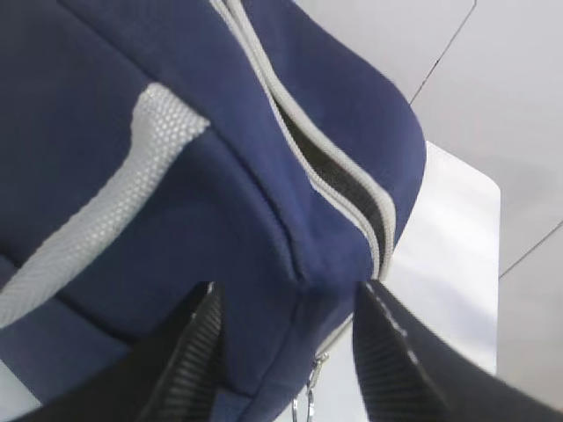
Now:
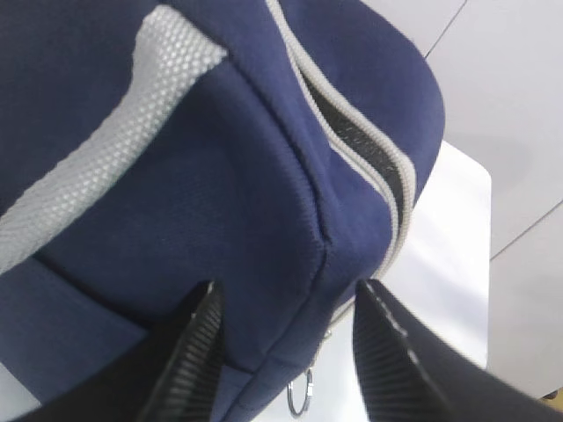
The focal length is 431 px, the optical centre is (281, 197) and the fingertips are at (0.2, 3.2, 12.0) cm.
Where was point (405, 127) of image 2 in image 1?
[386, 163]
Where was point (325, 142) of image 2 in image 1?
[307, 185]
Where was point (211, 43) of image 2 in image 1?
[196, 115]
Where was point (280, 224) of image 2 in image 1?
[260, 266]
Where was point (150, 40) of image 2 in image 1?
[145, 114]
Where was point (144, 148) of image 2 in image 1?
[142, 204]
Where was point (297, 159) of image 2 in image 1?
[273, 211]
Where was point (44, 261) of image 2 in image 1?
[62, 299]
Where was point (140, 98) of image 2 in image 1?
[137, 164]
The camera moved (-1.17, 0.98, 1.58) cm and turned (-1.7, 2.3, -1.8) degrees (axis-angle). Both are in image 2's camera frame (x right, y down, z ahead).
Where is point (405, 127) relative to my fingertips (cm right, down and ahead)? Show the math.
Match in image 1: (386, 163)
Lens distortion: small
Corrected for the turn = (386, 163) rotated by (1.7, -2.3, 1.8) degrees = (369, 153)
Parallax in x = 369 - 405 = -36 px
Pixels from centre = 369 - 281 = 88 px
Depth = (focal length * move right - pixels from centre * move ahead) / parallax = (431 * (-1.17) - 88 * 1.58) / (-36) = (-504.27 - 139.04) / (-36) = -643.31 / (-36) = 17.9 cm
Right of the camera = (x - centre x) * depth / focal length = (405 - 281) * 17.9 / 431 = 5.1 cm
Down from the camera = (y - centre y) * depth / focal length = (127 - 197) * 17.9 / 431 = -2.9 cm
From the fingertips = (right, down, depth) - fingertips = (5.1, -2.9, 17.9) - (0.2, 3.2, 12.0) = (4.9, -6.1, 5.9) cm
Between the fingers? no
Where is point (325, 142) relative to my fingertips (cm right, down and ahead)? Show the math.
Match in image 1: (307, 185)
Lens distortion: small
Corrected for the turn = (307, 185) rotated by (1.7, -2.3, 1.8) degrees = (290, 173)
Parallax in x = 290 - 325 = -35 px
Pixels from centre = 290 - 281 = 9 px
Depth = (focal length * move right - pixels from centre * move ahead) / parallax = (431 * (-1.17) - 9 * 1.58) / (-35) = (-504.27 - 14.22) / (-35) = -518.49 / (-35) = 14.8 cm
Right of the camera = (x - centre x) * depth / focal length = (325 - 281) * 14.8 / 431 = 1.5 cm
Down from the camera = (y - centre y) * depth / focal length = (142 - 197) * 14.8 / 431 = -1.9 cm
From the fingertips = (right, down, depth) - fingertips = (1.5, -1.9, 14.8) - (0.2, 3.2, 12.0) = (1.3, -5.1, 2.8) cm
Between the fingers? no
